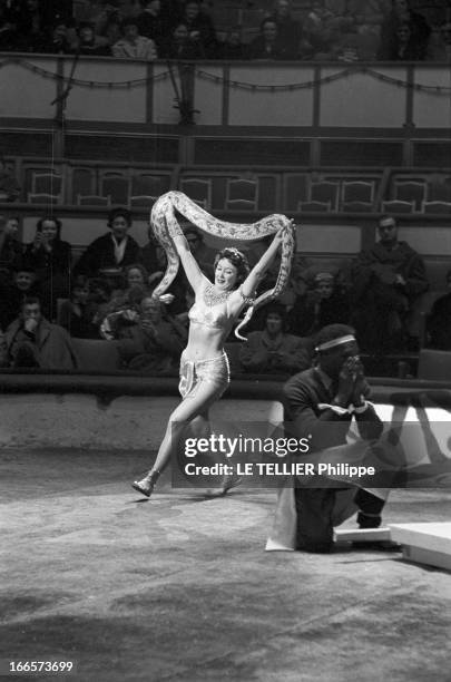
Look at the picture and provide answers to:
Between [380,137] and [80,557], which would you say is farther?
[380,137]

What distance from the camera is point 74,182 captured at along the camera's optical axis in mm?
16969

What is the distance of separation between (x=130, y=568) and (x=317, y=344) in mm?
1870

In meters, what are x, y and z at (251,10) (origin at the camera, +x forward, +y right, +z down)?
(19.39, 0.37, -4.73)

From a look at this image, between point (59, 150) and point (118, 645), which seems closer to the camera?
point (118, 645)

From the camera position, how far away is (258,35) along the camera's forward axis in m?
18.1

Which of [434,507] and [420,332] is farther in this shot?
[420,332]

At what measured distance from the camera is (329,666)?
5.62m

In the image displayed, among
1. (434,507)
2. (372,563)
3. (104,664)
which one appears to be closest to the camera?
(104,664)

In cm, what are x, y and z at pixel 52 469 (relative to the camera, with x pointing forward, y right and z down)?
(1190, -152, 113)

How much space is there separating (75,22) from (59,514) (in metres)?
10.4

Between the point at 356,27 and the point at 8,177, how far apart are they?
5418 millimetres

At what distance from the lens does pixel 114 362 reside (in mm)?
13930

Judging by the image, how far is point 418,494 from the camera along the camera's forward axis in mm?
11133

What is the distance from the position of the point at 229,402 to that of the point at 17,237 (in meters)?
3.61

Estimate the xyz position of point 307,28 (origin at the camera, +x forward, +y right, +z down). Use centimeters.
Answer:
(1814, 110, -419)

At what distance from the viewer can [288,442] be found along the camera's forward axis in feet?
27.1

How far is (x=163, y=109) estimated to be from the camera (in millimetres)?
17797

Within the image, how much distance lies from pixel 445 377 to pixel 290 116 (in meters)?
5.63

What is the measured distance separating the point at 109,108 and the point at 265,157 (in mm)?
2178

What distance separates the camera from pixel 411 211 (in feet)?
53.3

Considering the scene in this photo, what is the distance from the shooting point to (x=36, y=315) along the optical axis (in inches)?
540

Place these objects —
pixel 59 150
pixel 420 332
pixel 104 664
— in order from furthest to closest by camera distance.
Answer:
1. pixel 59 150
2. pixel 420 332
3. pixel 104 664
